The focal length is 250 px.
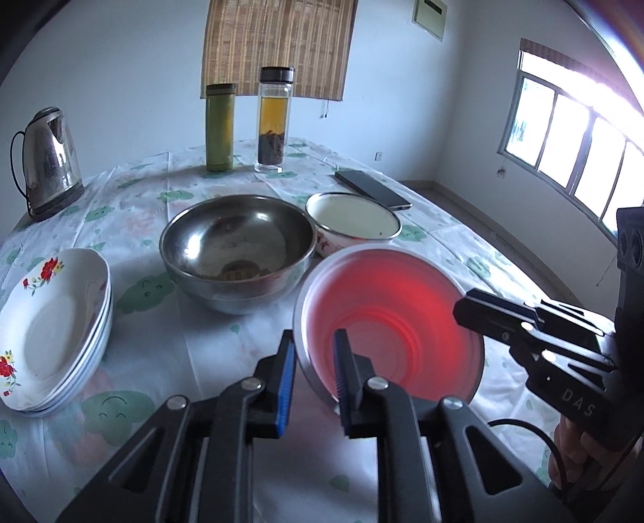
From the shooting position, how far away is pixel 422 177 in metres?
2.868

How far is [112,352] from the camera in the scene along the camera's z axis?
0.145 metres

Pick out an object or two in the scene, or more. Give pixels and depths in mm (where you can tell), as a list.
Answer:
- red plastic bowl (394, 322): 171 mm
- glass tea bottle (273, 121)
- green flask (219, 127): 392 mm
- steel bowl (237, 250): 223 mm
- kettle (48, 161)
- phone (372, 189): 435 mm

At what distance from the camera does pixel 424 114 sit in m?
2.192

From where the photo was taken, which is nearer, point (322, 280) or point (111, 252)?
point (322, 280)

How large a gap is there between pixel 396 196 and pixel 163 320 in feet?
1.386

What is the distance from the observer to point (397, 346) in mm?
167

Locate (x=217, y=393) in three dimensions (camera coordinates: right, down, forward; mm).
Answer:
(-67, 81, 146)

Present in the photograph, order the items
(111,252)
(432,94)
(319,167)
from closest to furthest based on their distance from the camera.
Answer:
(111,252) < (319,167) < (432,94)

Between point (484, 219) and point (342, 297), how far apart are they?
10.659 feet

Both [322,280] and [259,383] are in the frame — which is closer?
[259,383]

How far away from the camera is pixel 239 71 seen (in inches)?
49.17

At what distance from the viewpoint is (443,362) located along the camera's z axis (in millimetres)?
142

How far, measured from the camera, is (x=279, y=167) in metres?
0.469

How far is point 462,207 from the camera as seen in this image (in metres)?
2.759

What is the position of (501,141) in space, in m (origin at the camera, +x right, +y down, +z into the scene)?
(2.225, -1.590, 1.974)

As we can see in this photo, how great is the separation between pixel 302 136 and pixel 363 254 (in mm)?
2043

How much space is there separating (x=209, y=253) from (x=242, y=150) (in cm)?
49.3
